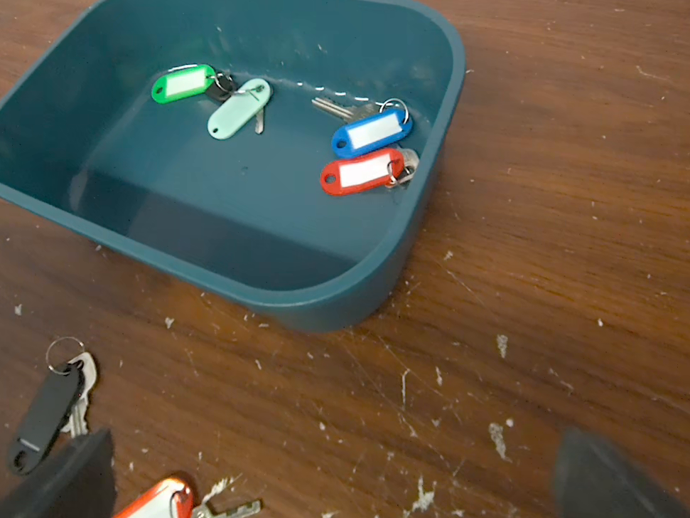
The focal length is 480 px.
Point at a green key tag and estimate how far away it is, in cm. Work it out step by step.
Location: (182, 82)
Endpoints: (151, 91), (215, 73)
Apparent size = sqrt((215 - 151)**2 + (91 - 73)**2) = 66 px
Physical size ~ 5.2 cm
Distance from the camera = focal length * physical size / apparent size = 480 * 5.2 / 66 = 37.8 cm
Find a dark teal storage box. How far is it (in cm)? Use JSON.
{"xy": [224, 213], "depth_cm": 29.1}
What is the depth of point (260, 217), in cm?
28.4
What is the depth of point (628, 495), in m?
0.070
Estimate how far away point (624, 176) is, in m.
0.249
